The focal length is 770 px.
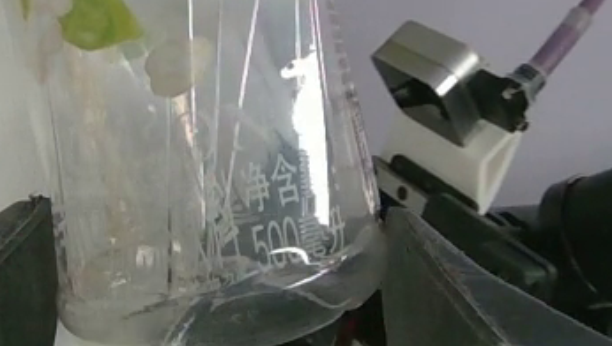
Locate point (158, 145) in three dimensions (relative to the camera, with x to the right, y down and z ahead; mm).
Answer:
(-23, -4, 119)

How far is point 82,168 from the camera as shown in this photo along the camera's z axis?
121 millimetres

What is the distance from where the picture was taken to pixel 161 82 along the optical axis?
0.119 m

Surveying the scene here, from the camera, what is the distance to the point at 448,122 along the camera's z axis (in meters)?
0.306

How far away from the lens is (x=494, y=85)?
299mm

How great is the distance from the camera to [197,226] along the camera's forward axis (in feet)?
0.394

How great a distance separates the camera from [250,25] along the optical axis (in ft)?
0.402

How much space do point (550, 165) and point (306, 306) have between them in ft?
2.567

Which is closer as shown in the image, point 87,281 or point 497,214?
point 87,281

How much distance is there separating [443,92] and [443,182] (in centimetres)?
4.5

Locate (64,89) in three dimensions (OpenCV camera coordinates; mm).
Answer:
(-39, -13, 120)

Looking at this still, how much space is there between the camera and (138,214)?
120mm

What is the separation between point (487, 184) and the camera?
1.052 feet

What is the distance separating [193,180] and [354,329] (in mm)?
252

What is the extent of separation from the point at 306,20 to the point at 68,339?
1.091ft

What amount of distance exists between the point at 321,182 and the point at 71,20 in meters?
0.048

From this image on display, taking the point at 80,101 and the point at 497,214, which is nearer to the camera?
the point at 80,101

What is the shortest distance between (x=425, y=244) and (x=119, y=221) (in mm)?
48

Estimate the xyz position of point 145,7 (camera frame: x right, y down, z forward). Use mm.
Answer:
(-25, -26, 117)

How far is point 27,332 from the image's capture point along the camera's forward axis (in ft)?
0.398
